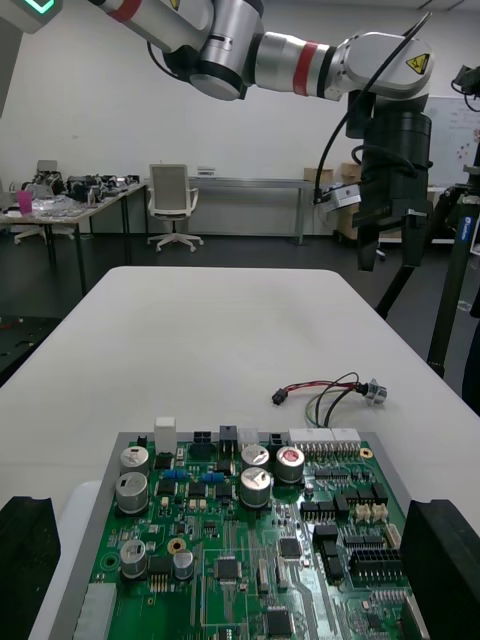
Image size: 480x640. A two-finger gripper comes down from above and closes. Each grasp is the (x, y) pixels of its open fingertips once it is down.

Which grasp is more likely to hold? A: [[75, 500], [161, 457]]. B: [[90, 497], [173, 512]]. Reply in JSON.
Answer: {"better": "B", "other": "slips"}

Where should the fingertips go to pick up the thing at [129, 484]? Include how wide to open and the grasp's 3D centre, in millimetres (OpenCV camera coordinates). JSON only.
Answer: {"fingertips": [[98, 507], [167, 493]], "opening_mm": 40, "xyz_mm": [-58, 104, 227]}

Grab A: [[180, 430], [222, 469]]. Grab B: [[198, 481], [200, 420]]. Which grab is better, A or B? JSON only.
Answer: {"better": "B", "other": "blocked"}

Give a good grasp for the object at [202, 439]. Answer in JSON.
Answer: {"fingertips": [[199, 422], [204, 479]]}

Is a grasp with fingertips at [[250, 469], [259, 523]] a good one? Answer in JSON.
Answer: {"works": false, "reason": "blocked"}

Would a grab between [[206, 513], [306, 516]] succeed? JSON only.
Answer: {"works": false, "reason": "slips"}

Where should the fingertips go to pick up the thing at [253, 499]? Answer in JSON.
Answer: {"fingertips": [[227, 498], [281, 492]]}

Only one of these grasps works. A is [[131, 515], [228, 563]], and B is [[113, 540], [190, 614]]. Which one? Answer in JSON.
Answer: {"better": "B", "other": "slips"}

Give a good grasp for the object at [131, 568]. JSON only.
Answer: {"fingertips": [[102, 567], [210, 572]]}

